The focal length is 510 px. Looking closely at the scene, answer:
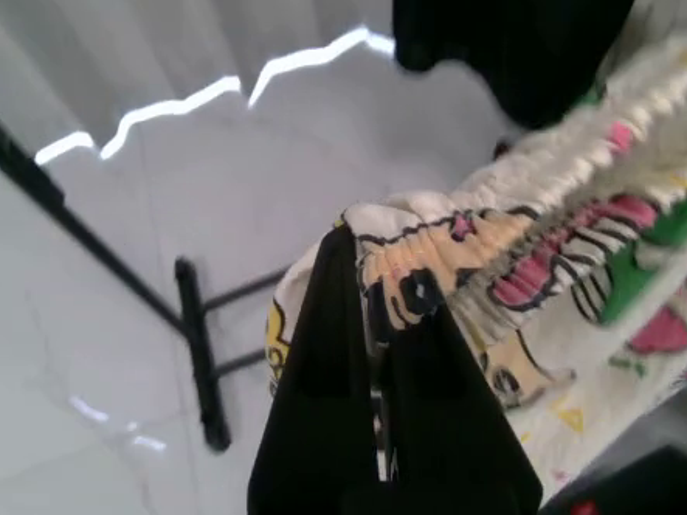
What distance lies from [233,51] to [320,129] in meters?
0.310

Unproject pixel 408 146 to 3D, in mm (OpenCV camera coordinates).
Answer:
(146, -255, 1172)

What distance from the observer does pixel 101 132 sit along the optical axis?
1.298 meters

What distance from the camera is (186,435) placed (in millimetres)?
877

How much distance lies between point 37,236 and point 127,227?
23.4cm

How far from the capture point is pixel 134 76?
126.7 centimetres

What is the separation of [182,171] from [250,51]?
0.367 meters

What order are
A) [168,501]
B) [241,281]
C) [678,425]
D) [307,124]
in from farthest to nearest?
[307,124]
[241,281]
[168,501]
[678,425]

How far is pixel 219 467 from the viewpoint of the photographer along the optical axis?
2.758 feet

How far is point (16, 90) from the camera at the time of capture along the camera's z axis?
116.5 centimetres

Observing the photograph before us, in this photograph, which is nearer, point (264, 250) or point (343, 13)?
point (264, 250)

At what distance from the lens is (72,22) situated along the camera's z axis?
3.649 ft

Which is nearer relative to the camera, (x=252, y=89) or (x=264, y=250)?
(x=264, y=250)

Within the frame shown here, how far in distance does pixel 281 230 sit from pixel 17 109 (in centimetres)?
74.7

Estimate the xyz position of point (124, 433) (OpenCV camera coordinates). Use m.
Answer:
(-0.397, 0.318, 0.894)

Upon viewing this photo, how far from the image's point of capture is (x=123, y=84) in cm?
127.7

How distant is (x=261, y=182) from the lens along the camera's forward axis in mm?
1176

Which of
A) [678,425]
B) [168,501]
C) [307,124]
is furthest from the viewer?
[307,124]

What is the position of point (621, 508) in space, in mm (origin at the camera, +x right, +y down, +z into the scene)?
(282, 256, 529)

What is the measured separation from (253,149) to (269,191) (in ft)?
0.482

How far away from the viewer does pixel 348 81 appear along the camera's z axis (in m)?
1.310

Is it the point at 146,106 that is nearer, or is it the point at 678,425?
the point at 678,425

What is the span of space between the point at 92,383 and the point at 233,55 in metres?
0.854
